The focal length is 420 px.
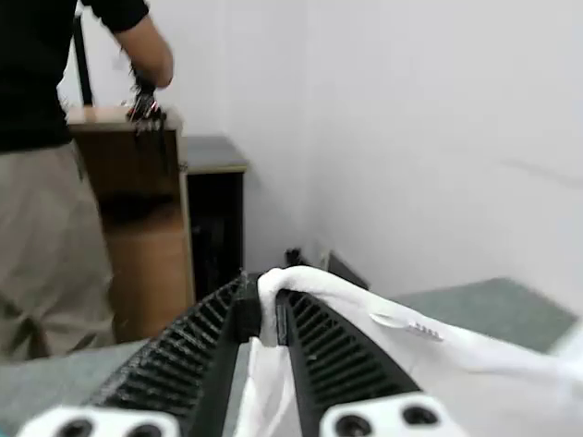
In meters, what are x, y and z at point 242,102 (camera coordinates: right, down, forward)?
(-0.180, -0.429, 1.541)

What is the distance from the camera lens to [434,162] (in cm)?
99.4

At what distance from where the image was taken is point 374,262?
1.319m

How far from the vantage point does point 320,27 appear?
4.647 feet

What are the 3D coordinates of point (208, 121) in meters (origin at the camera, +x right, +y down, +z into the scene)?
(-0.306, -0.357, 1.537)

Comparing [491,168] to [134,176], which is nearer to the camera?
[491,168]

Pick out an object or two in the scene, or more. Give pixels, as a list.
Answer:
- white shirt (411, 347)

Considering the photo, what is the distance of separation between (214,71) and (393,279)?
931 millimetres

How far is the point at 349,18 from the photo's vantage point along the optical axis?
1240mm

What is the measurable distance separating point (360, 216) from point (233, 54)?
72.4 centimetres

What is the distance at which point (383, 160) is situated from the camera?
118.2 centimetres

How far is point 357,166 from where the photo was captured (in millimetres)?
1319

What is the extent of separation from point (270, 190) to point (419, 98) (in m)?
0.814

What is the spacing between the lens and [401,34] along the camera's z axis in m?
1.032

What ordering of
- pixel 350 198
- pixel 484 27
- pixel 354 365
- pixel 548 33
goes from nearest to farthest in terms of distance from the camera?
pixel 354 365
pixel 548 33
pixel 484 27
pixel 350 198

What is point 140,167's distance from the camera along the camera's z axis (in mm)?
1321

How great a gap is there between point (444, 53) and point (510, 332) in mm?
583

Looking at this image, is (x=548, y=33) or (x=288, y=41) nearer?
(x=548, y=33)
